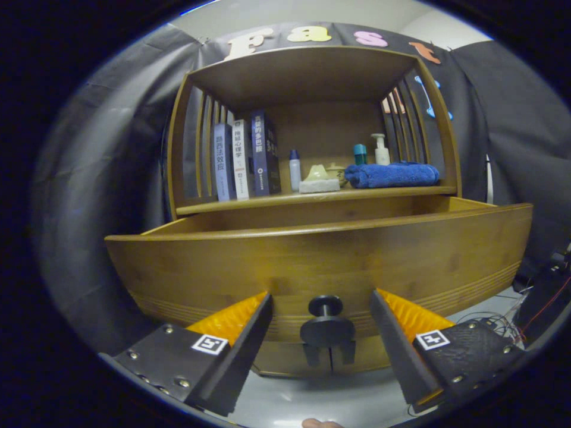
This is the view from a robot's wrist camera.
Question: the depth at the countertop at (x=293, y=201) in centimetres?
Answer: Roughly 29.3 cm.

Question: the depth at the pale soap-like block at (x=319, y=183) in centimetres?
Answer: Roughly 31.4 cm.

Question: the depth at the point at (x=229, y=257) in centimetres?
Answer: Roughly 14.1 cm.

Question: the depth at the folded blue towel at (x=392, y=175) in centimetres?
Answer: Roughly 30.9 cm.

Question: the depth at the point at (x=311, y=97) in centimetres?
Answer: Roughly 54.8 cm.

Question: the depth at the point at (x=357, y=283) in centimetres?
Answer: Roughly 13.0 cm.

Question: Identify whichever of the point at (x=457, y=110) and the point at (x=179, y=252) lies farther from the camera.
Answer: Farther: the point at (x=457, y=110)

